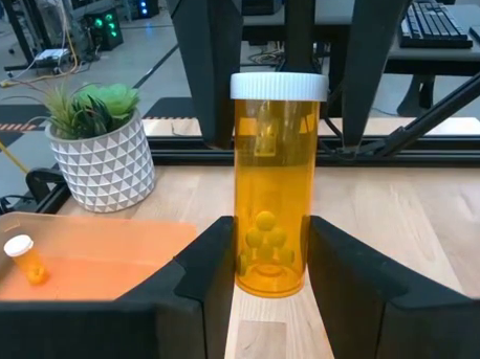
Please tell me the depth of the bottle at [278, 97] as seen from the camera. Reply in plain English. That's 8.4 cm.
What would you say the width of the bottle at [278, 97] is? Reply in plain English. 2.1 cm
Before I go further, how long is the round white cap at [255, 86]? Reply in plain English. About 2.5 cm, I think.
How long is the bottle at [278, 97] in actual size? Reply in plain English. Approximately 6.2 cm.
